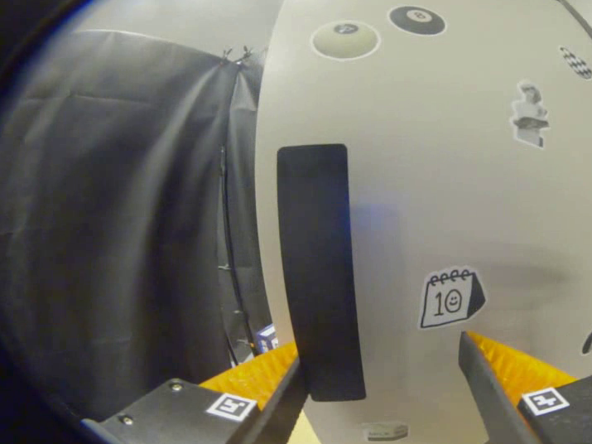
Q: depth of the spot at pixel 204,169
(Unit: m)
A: 0.893 m
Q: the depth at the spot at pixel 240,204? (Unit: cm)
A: 88.9 cm
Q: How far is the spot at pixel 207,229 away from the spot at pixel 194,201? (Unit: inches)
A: 4.4 in
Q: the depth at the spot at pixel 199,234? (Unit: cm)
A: 87.8 cm
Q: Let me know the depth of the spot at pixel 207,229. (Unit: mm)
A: 894 mm
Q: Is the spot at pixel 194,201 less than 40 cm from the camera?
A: No
